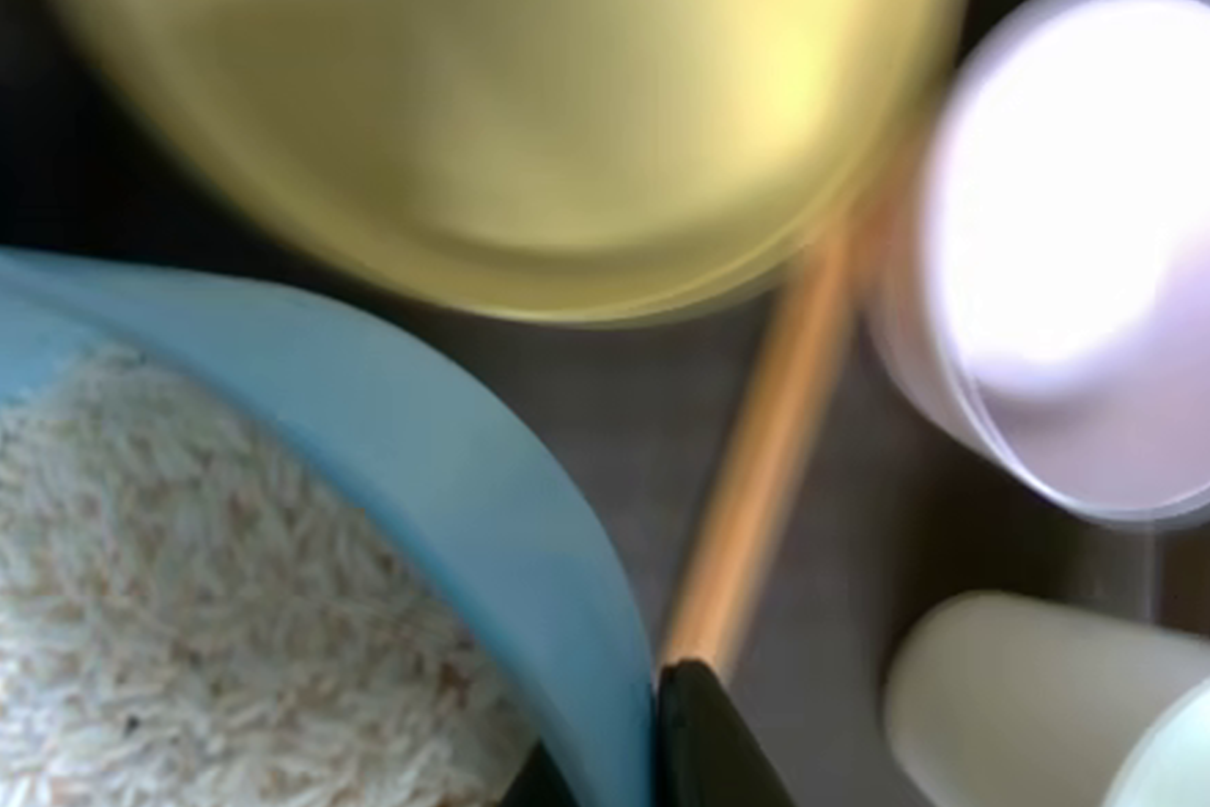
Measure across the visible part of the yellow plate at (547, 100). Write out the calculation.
Physical span ≈ 16.8 cm
Edges: (138, 107), (917, 107)
Apparent span = 917 - 138 = 779 px
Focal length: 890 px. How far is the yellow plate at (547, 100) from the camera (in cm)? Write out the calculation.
Distance from the camera = focal length · physical span / apparent span = 890 · 16.8 / 779 = 19.2 cm
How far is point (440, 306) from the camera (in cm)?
19.4
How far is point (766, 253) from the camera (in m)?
0.20
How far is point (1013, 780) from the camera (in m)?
0.18
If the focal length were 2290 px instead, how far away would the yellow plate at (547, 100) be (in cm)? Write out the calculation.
Distance from the camera = focal length · physical span / apparent span = 2290 · 16.8 / 779 = 49.4 cm
